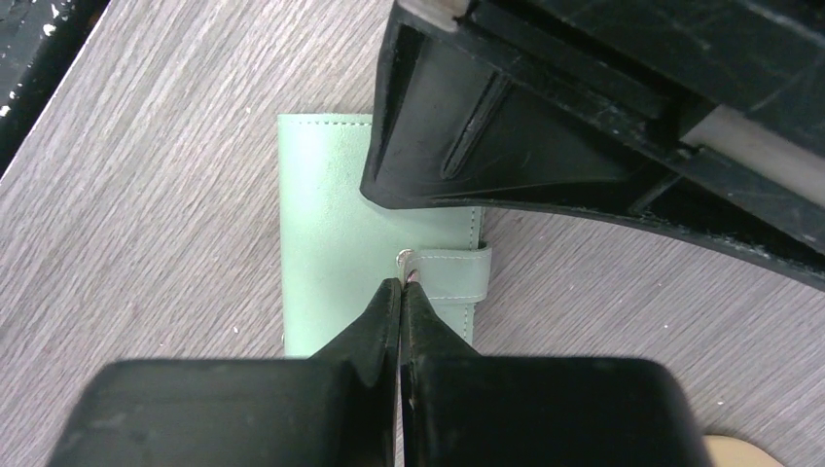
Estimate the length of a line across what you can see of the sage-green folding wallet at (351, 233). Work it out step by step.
Actual size ≈ 7.4 cm
Edges: (280, 235), (479, 232)
Size in the image = sqrt((479 - 280)^2 + (235 - 232)^2) = 199 px
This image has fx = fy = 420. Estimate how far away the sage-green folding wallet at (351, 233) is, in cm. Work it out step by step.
Distance = focal length * actual size / size in the image = 420 * 7.4 / 199 = 15.6 cm
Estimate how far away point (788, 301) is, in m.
0.184
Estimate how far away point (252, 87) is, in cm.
15.5
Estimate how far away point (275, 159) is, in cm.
16.2
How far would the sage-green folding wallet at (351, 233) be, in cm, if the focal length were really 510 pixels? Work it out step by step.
Distance = focal length * actual size / size in the image = 510 * 7.4 / 199 = 19.0 cm
